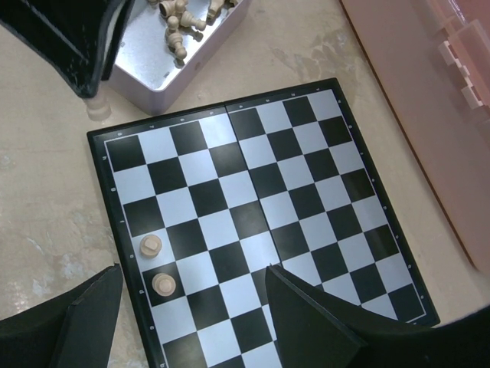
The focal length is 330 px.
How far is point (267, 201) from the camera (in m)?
0.330
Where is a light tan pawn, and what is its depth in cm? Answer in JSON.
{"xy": [187, 21], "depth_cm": 36.7}
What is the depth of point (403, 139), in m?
0.395
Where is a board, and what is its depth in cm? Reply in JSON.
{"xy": [242, 176], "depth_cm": 33.3}
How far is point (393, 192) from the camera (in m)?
0.376
